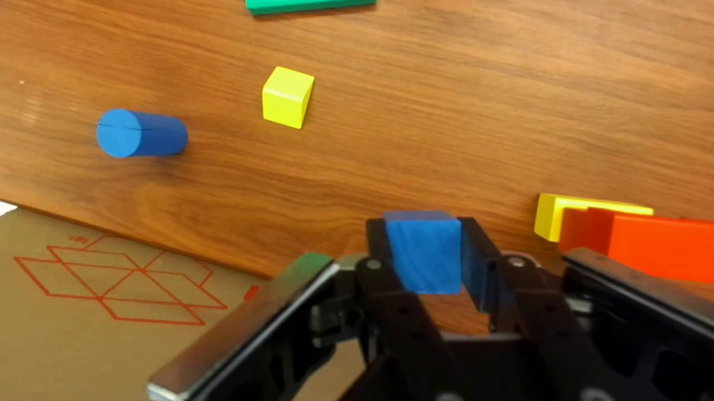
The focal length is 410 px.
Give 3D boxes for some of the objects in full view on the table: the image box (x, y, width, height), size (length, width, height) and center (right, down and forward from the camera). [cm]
blue cylinder: [97, 109, 90, 49]; [3.0, 2.9, 6.1]; [-14.1, -4.4, 28.1] cm
yellow cube: [262, 66, 53, 63]; [3.8, 3.2, 2.1]; [-4.8, -7.3, 28.9] cm

